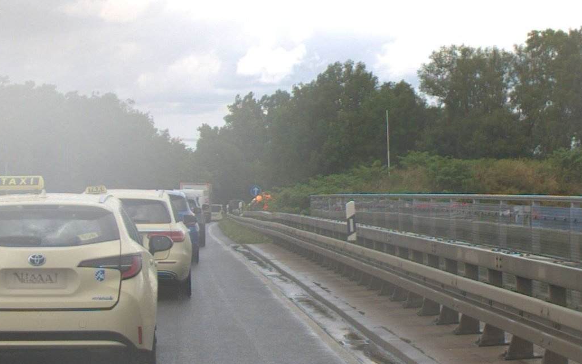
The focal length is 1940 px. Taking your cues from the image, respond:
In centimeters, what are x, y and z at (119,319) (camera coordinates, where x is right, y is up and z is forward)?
(-125, -100, 1411)

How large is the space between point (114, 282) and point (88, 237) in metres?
0.45

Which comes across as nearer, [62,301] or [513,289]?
[62,301]

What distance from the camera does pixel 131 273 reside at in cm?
1421

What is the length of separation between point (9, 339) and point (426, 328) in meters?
6.07

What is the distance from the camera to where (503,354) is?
1616 cm

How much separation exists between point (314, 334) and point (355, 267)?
1168 cm

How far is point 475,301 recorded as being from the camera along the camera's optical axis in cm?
1678

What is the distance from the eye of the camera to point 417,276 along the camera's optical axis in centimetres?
2099

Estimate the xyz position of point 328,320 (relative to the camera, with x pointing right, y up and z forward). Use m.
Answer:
(0.42, -1.54, 21.67)

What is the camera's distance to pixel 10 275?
14070 millimetres

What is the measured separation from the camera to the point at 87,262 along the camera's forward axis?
14.2 metres

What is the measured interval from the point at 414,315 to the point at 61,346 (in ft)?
25.0

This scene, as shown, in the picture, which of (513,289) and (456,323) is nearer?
(513,289)

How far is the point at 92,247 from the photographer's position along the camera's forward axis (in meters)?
14.2

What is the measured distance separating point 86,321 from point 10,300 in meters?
0.58

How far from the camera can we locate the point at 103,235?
1505 cm

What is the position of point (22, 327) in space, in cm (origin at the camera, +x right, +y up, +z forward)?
(-196, -105, 1402)

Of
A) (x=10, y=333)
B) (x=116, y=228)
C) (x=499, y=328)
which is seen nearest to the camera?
(x=10, y=333)

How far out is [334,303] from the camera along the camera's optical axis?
2475cm

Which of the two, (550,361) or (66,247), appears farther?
(550,361)

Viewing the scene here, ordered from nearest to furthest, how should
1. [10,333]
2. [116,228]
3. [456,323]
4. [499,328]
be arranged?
1. [10,333]
2. [116,228]
3. [499,328]
4. [456,323]

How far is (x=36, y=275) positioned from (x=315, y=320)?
7911 millimetres
